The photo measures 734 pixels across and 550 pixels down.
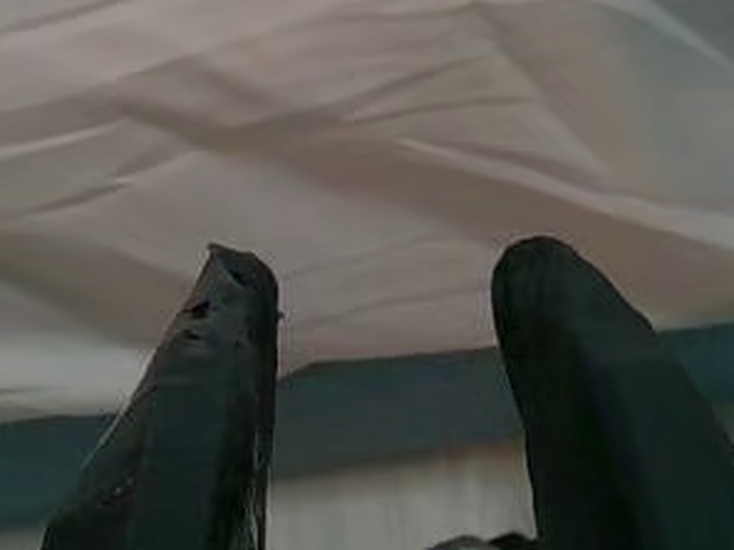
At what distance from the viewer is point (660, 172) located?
0.337 metres

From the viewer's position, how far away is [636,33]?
29.1 centimetres

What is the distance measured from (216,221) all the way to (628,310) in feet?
0.785

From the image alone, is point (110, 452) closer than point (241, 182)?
Yes

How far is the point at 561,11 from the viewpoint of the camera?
0.921 ft

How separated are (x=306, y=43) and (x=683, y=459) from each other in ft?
0.703

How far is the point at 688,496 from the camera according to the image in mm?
71

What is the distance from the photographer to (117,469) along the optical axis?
0.072 m

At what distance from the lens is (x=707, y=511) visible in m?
0.070

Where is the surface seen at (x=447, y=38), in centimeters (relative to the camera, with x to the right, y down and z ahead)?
(2.2, -6.7, 28.1)

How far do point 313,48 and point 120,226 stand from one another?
0.089 meters

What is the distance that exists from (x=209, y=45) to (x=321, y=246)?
3.70 inches

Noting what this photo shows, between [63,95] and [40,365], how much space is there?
131 millimetres

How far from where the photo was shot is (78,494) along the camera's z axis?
2.90 inches

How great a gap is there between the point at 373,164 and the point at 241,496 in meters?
0.245

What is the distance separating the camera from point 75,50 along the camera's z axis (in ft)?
0.868

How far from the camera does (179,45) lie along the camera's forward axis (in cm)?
26.6

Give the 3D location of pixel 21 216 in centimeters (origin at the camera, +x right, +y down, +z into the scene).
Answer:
(-10.7, -1.8, 30.5)

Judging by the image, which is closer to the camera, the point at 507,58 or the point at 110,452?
the point at 110,452

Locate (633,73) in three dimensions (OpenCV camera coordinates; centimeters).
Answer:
(7.9, -6.0, 30.3)
